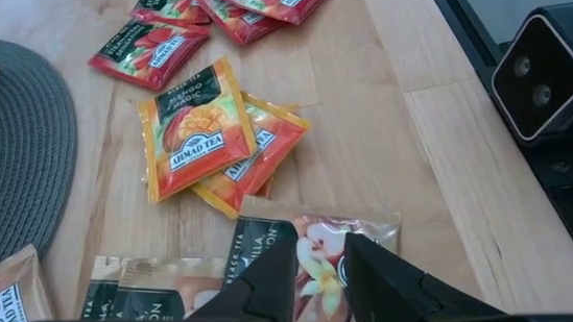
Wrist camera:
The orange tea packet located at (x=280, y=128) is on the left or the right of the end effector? Left.
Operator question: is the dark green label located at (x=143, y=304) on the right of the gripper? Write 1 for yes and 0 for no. 0
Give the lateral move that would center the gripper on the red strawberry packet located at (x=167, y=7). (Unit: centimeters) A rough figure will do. 10 centimeters to the left.
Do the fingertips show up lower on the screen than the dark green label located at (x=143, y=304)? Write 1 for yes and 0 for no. 0.
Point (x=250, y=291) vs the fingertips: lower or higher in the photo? Lower.
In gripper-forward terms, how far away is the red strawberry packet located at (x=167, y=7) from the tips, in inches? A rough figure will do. 8 inches.
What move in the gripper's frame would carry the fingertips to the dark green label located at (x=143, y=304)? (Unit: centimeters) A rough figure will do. 8 centimeters to the left; 5 centimeters down; 3 centimeters forward.
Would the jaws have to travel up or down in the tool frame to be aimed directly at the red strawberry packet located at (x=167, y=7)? Up.
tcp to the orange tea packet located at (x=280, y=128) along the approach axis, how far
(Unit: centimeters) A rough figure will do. 8 centimeters.
